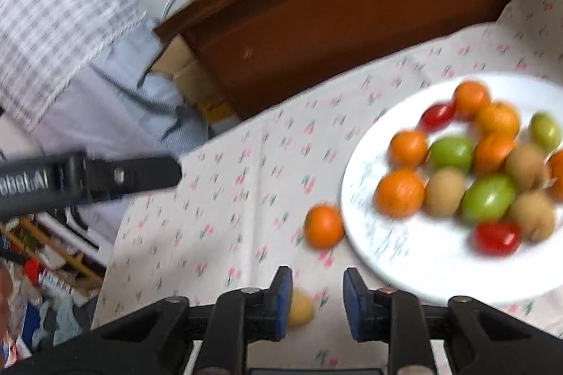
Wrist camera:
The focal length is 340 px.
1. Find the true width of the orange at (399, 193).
0.031 meters.
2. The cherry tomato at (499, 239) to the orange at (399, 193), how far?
0.068 meters.
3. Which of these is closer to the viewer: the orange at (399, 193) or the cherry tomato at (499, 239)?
The cherry tomato.
